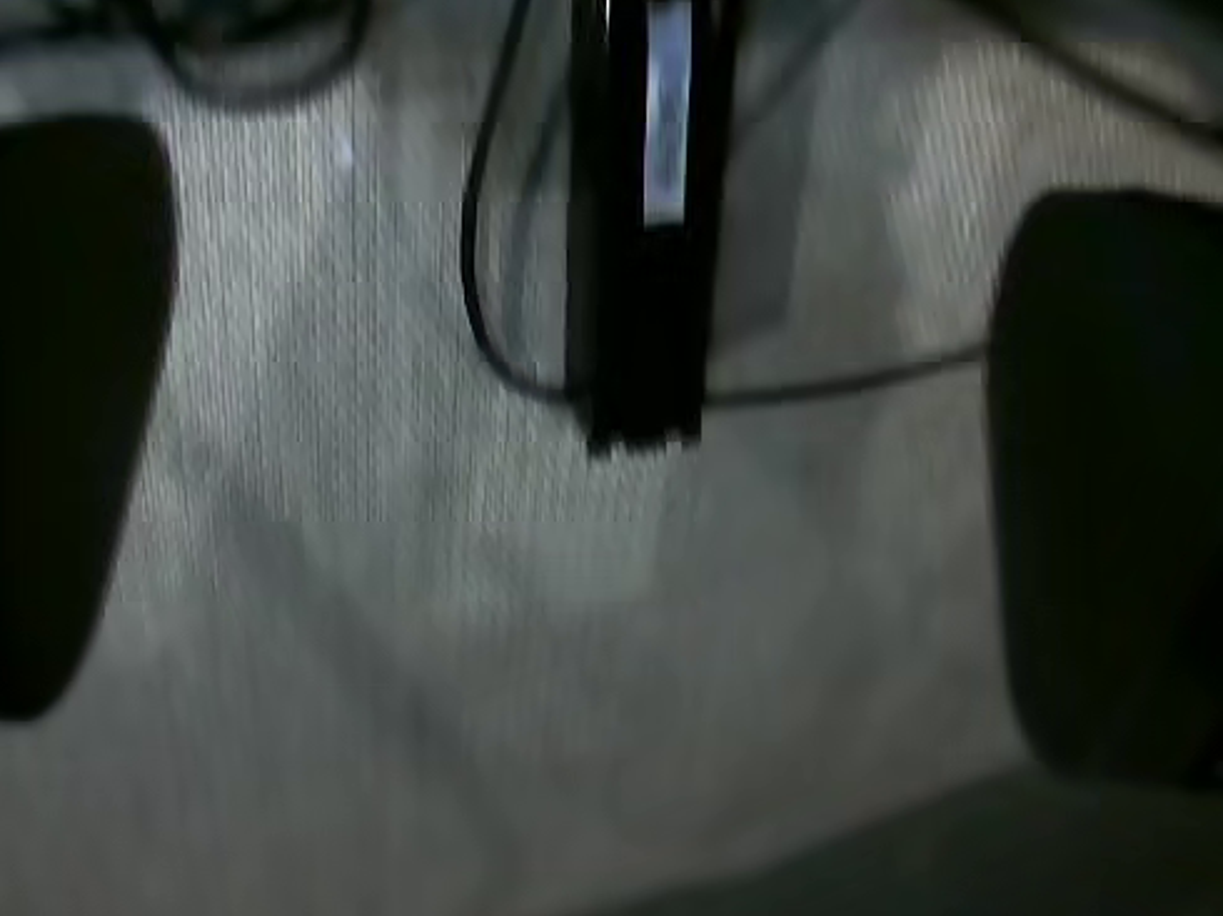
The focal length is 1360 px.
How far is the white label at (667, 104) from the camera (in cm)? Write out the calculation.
True size ≈ 10.8 cm
Edges: (664, 223), (671, 1)
Size in pixels = sqrt((671 - 664)^2 + (223 - 1)^2) = 222 px
Distance from the camera = focal length * true size / size in pixels = 1360 * 10.8 / 222 = 66.2 cm
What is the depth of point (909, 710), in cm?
109.4
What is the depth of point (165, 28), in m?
0.621
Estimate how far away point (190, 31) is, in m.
0.625
